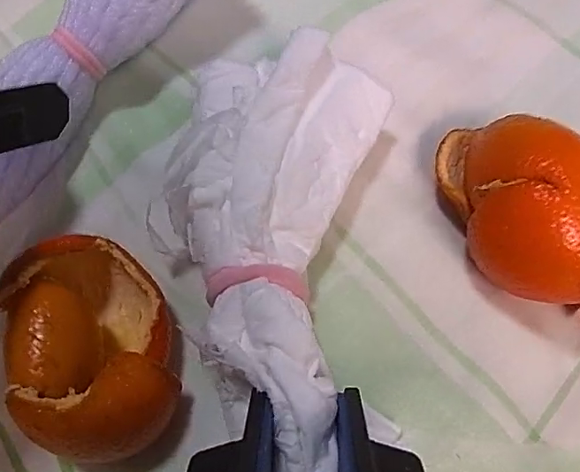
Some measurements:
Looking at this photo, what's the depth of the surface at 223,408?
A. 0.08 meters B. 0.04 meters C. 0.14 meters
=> C.
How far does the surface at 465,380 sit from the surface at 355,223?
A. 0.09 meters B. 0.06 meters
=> B.
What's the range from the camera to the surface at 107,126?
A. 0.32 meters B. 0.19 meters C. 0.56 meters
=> B.
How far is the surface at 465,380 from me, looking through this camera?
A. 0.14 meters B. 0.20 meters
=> A.
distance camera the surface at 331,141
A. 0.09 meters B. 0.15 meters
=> B.
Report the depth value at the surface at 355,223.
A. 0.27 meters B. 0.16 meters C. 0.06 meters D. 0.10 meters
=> B.
